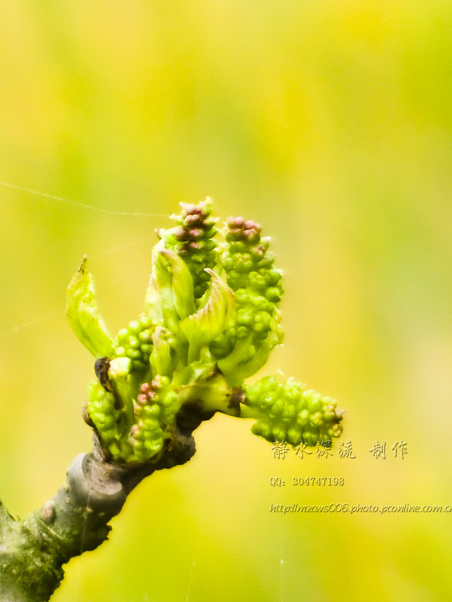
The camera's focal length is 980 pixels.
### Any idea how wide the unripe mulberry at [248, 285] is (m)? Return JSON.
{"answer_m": 0.006}

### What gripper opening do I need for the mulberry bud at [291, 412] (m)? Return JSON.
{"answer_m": 0.007}

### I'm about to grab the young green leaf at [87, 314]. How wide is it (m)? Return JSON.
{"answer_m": 0.004}

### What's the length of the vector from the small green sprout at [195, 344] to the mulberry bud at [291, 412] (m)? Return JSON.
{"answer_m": 0.013}

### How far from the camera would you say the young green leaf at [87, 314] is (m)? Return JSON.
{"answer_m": 0.117}

